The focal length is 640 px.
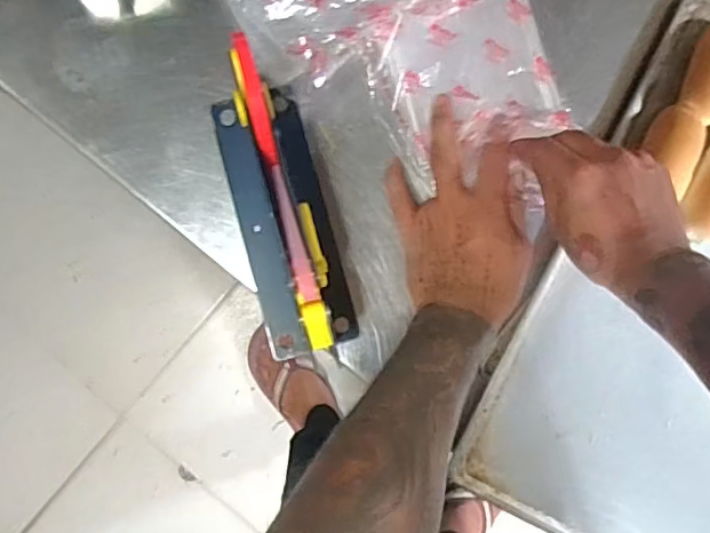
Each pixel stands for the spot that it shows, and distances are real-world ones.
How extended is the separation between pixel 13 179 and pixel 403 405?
3.199 feet

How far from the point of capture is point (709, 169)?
517 mm

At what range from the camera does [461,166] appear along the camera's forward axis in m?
0.49

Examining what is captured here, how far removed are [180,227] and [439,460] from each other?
279mm

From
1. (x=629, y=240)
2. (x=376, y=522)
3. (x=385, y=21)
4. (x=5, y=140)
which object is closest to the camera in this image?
(x=376, y=522)

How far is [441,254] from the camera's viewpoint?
46.6 centimetres

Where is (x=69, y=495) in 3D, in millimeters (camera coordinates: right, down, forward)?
(-534, 429, 1176)

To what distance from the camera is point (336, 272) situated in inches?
20.60

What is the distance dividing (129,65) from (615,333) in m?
0.44

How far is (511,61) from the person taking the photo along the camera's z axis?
20.06 inches

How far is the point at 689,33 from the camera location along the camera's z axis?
53.1 cm

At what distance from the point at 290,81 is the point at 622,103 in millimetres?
271

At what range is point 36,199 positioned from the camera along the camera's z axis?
1096mm

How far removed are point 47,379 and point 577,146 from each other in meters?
1.04

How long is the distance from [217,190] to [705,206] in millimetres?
381

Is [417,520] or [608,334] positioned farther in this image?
[608,334]

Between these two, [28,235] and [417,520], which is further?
[28,235]

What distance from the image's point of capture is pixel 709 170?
1.695ft

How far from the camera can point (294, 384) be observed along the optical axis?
1.15 metres

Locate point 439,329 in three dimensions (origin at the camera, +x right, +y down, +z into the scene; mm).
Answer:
(55, 42, 428)

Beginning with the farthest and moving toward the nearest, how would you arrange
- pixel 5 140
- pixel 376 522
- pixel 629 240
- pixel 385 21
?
pixel 5 140 > pixel 385 21 > pixel 629 240 > pixel 376 522

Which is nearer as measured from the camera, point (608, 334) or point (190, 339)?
point (608, 334)

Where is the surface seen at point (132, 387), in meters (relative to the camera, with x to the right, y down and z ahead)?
(-0.413, 0.224, 1.173)
